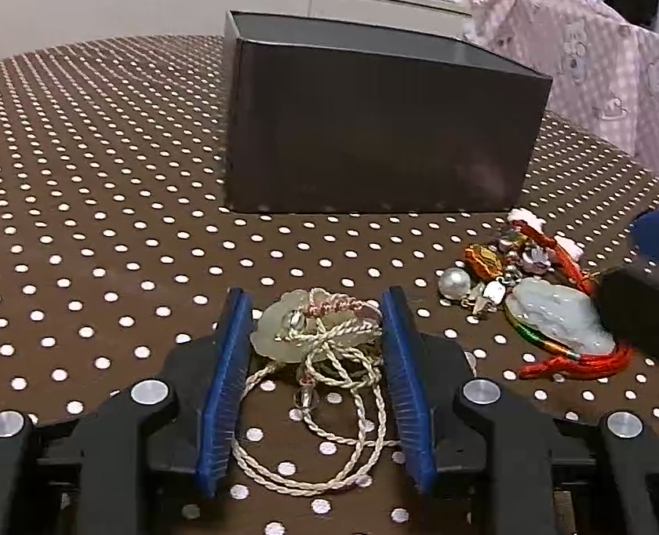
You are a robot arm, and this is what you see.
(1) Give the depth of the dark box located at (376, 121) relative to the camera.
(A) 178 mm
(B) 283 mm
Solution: A
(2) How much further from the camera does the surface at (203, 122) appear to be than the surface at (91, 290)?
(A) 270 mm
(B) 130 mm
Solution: B
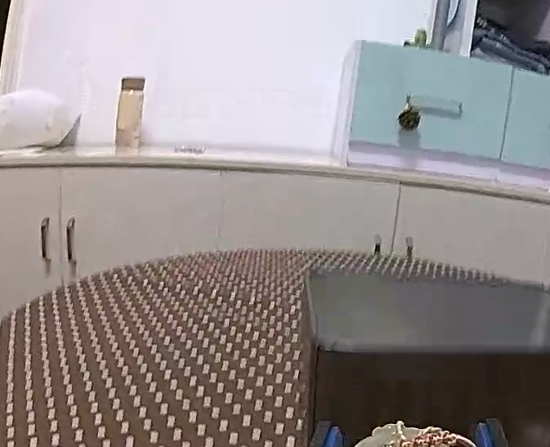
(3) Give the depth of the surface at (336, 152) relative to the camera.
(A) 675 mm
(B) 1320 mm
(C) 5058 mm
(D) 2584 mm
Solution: B
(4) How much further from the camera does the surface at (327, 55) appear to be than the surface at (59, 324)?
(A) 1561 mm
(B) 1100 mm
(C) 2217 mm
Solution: B
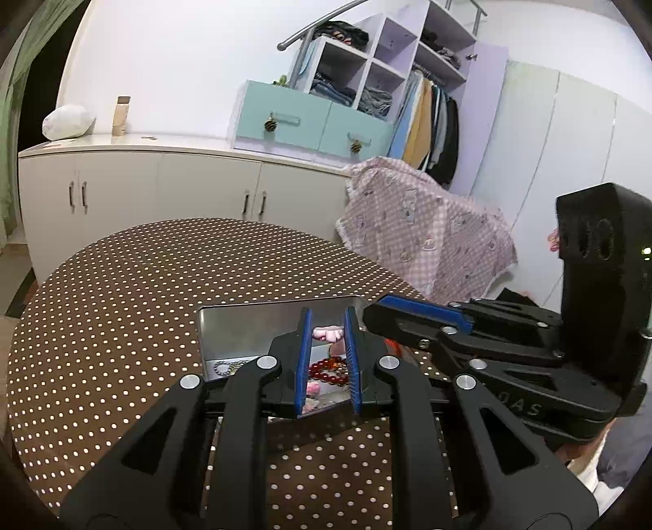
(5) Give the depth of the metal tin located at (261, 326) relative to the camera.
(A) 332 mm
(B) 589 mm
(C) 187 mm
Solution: C
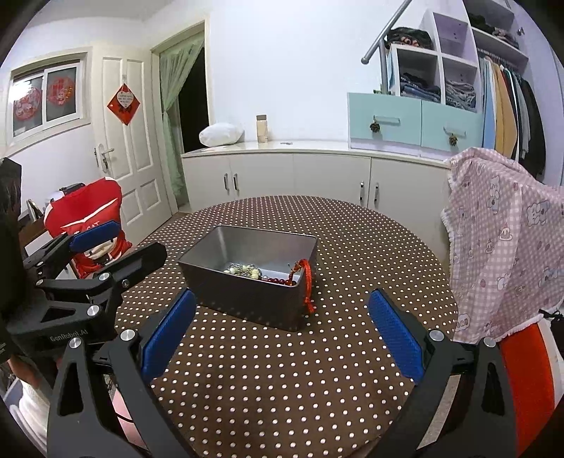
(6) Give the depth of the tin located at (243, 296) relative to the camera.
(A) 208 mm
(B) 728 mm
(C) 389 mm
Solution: A
